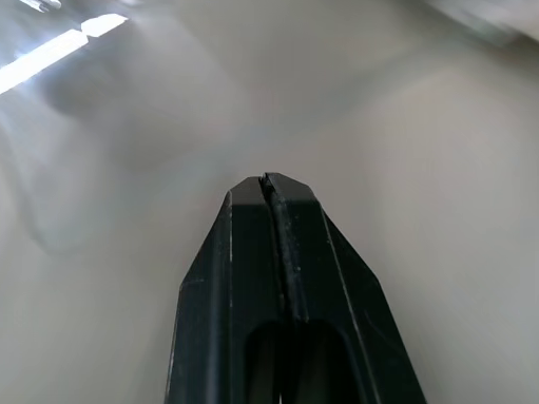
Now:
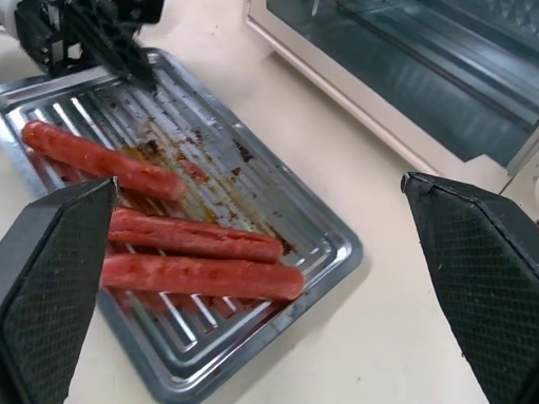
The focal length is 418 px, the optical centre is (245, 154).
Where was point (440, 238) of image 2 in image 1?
on the gripper
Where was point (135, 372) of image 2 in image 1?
out of view
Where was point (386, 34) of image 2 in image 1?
out of view
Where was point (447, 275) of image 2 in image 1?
on the gripper
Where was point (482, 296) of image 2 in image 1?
on the gripper
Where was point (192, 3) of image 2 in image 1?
out of view
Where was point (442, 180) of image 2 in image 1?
on the gripper
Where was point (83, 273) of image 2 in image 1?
on the gripper
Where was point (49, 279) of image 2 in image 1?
on the gripper
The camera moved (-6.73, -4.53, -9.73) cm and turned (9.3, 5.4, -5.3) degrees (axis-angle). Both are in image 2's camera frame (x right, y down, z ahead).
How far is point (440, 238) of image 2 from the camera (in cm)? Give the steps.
Same point in image 1: it moves with the camera, so can't triangulate
Depth ≈ 8.6 cm
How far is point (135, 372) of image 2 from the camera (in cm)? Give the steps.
Same point in image 1: out of view, so can't triangulate
Depth ≈ 18.9 cm
